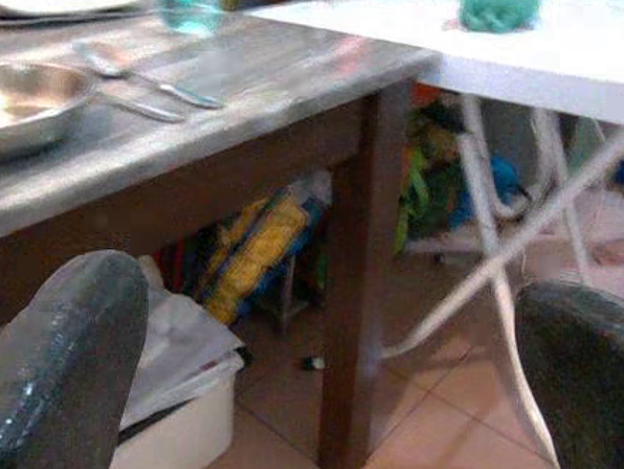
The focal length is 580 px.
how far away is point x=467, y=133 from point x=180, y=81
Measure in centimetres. 48.4 centimetres
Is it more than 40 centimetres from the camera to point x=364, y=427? Yes
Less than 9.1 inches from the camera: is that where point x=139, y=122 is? No
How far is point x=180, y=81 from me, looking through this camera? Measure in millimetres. 517 millimetres
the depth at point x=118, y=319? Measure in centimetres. 8.4 centimetres
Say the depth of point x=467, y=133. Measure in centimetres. 85.4 centimetres
